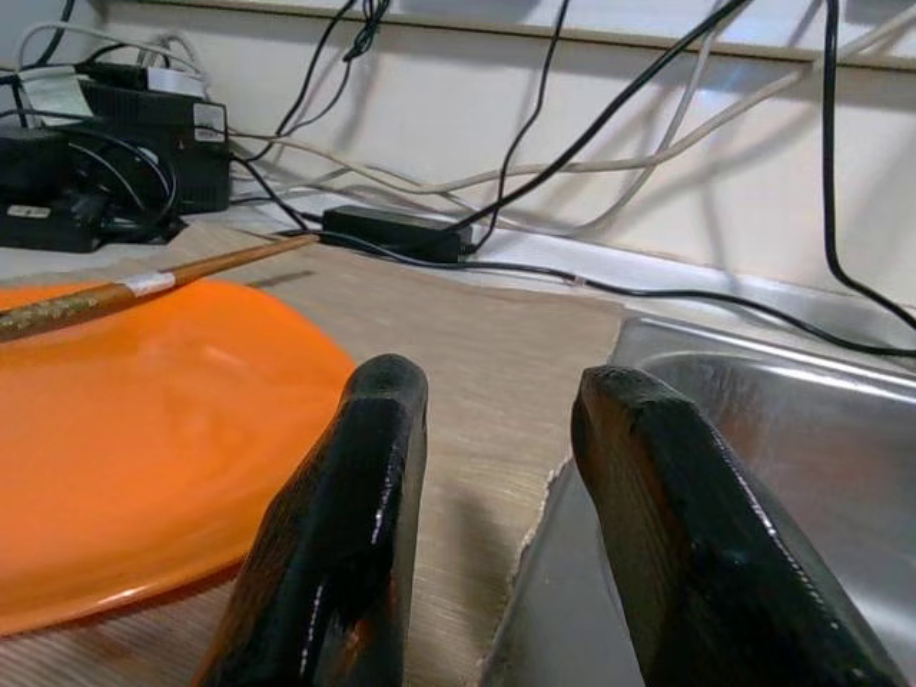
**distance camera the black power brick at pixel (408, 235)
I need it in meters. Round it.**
0.52 meters.

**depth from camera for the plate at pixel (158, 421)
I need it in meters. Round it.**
0.20 meters.

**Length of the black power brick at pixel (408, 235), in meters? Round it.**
0.14 meters.

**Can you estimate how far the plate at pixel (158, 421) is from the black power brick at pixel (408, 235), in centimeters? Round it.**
35 centimeters.

